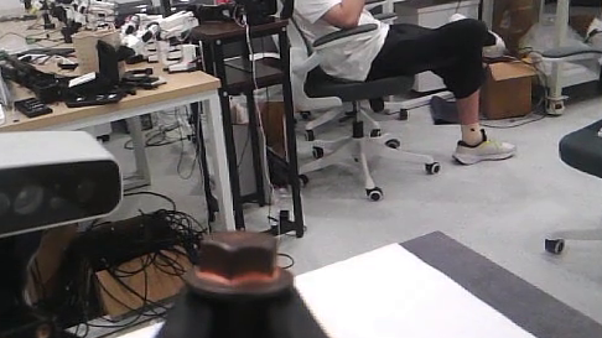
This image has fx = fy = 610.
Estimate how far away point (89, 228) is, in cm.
224.4
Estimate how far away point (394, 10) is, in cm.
345.3
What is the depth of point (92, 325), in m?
2.015
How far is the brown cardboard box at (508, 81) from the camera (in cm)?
317.2
